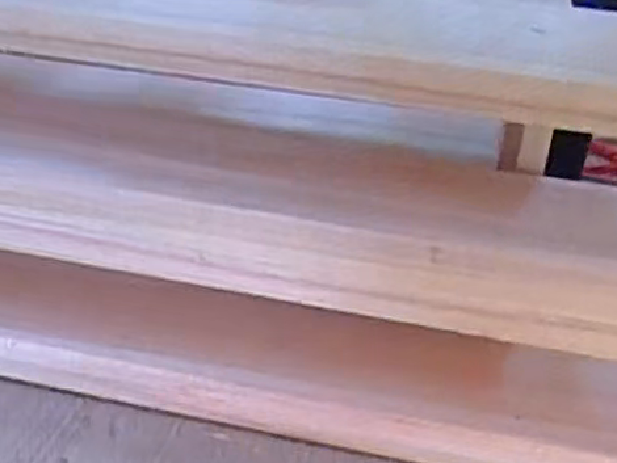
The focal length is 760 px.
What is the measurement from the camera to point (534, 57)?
1.085 feet

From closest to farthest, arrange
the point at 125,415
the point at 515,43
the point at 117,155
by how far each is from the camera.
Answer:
1. the point at 515,43
2. the point at 117,155
3. the point at 125,415

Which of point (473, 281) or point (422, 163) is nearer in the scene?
point (473, 281)

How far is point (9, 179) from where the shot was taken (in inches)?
16.60

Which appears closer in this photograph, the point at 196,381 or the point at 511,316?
the point at 511,316

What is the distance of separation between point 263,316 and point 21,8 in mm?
212

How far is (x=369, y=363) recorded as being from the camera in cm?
44.5

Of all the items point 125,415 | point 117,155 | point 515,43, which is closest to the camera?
point 515,43

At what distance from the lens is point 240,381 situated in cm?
45.2

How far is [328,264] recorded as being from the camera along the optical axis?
15.21 inches

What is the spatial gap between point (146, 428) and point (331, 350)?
4.76 inches

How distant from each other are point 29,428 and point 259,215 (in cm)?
19.5

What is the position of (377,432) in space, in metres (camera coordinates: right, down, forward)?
(0.040, 0.116, 0.436)

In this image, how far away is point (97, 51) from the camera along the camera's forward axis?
36.0 centimetres

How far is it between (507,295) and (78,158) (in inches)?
9.31

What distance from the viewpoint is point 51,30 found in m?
0.361

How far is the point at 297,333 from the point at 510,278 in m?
0.141

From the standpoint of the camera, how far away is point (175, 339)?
18.44 inches

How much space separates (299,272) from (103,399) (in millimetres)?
167

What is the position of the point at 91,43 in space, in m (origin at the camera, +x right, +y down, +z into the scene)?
(-0.101, -0.087, 0.360)

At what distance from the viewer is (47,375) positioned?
47.4cm

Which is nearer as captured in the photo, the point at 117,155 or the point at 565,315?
the point at 565,315

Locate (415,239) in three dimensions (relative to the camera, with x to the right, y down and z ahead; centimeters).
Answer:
(5.2, 0.4, 37.2)
